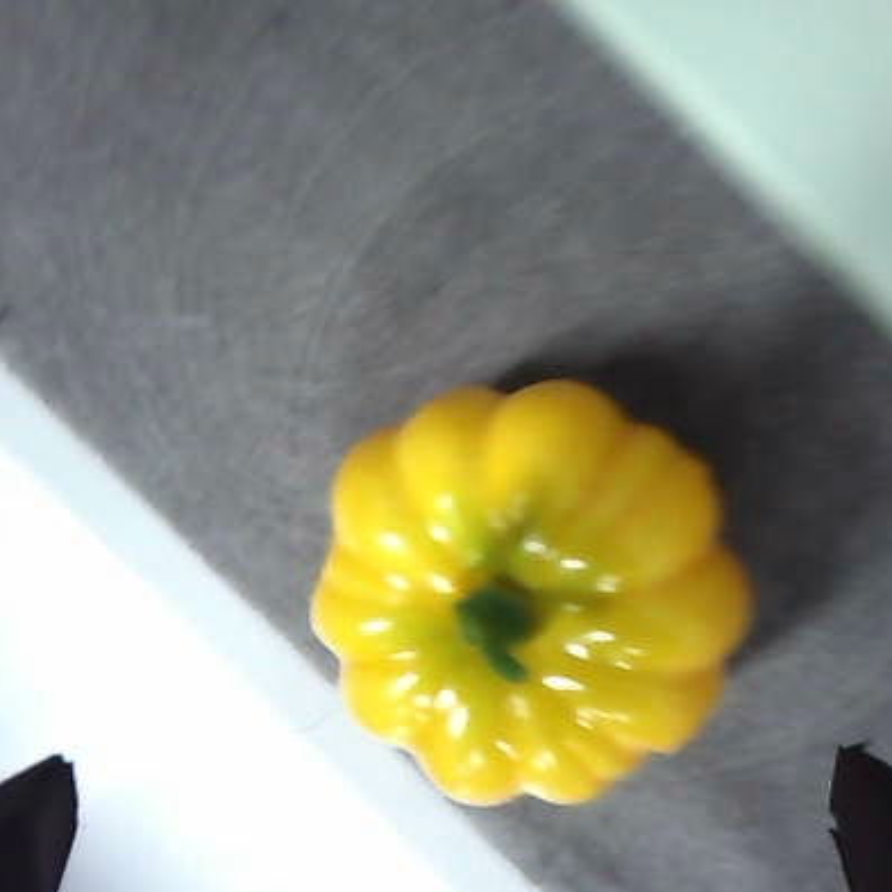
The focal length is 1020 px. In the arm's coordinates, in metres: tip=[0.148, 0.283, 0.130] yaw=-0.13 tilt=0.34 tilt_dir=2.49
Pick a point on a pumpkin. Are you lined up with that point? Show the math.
Pumpkin: at (532, 595)
Where the gripper would land: (553, 646)
Offset right in the image ≈ -0.004 m
Offset up in the image ≈ 0.009 m
Image right, in the arm's axes = (cos(yaw), sin(yaw)) = (cos(-0.13), sin(-0.13)) = (0.992, -0.130)
Image up, in the arm's axes = (-sin(yaw), cos(yaw)) = (0.130, 0.992)
Move = offset right × image right + offset up × image up = -0.004 × (0.992, -0.130) + 0.009 × (0.130, 0.992) = (-0.003, 0.009) m
Target = tip + move = (0.148, 0.283) + (-0.003, 0.009) = (0.145, 0.292) m
Length of the move = √((-0.003)² + 0.009²) = 0.009 m
Lined up (within 0.02 m)? 0.009 < 0.02, so yes
